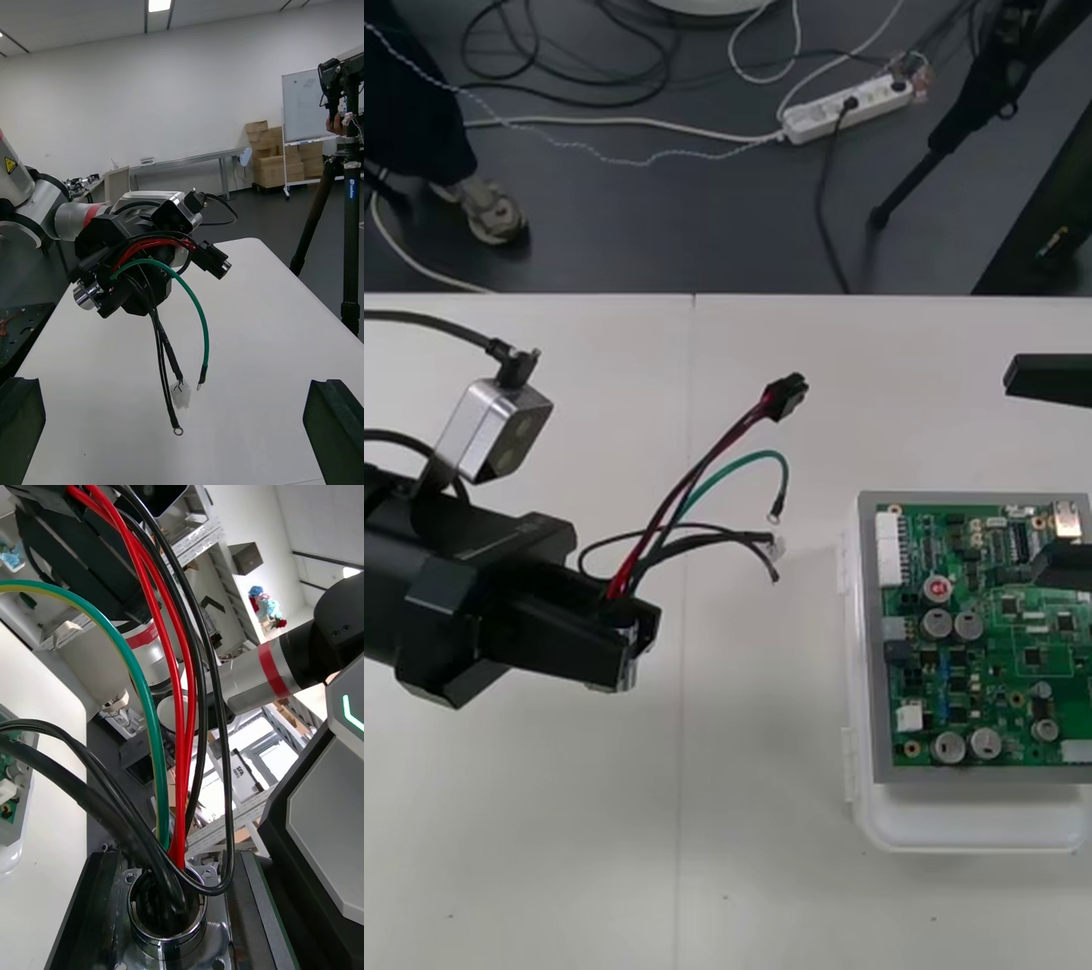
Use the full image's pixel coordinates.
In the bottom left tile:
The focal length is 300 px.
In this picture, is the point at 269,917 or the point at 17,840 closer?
the point at 269,917

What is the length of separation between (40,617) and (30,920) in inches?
104.90

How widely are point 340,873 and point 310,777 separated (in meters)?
0.09

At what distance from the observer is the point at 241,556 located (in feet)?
8.32

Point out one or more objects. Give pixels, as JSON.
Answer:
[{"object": "harness", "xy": [180, 788]}]

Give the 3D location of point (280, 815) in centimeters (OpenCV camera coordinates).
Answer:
(10.1, 9.0, 29.7)

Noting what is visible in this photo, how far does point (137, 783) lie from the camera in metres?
2.90

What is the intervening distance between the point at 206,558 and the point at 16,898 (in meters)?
3.14

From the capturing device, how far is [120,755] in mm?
2969

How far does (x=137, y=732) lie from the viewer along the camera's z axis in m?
3.20

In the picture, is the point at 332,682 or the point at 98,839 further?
the point at 98,839

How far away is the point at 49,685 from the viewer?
81.1 cm

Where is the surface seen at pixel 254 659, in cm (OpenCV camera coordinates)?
(11.8, -10.5, 46.7)

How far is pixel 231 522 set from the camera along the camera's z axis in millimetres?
3640

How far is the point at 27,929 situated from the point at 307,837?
35.9cm

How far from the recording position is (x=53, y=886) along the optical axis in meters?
0.45

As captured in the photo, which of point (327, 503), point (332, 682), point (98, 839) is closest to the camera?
point (332, 682)

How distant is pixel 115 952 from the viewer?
0.251ft
